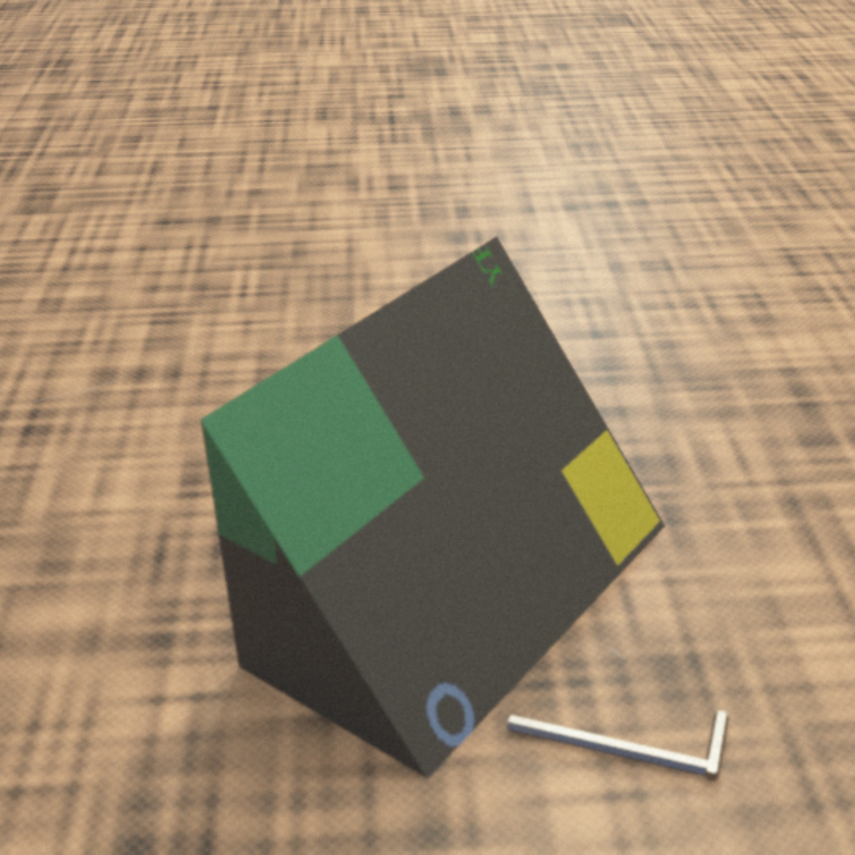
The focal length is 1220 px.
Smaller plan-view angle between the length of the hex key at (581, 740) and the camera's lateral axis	19°
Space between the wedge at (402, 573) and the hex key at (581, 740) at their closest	5 mm
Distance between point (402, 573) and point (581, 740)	52 mm
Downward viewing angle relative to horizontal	34°
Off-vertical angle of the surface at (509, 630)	39°
